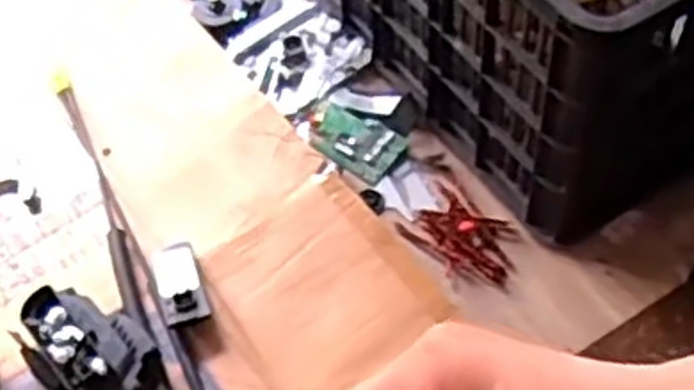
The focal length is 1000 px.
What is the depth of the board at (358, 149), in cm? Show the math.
Opposite edges: (316, 108), (404, 161)
Actual size ≈ 10.1 cm
Size in the image = √((404 − 316)² + (161 − 108)²) = 103 px
Distance from the camera = focal length × actual size / size in the image = 1000 × 10.1 / 103 = 98.1 cm
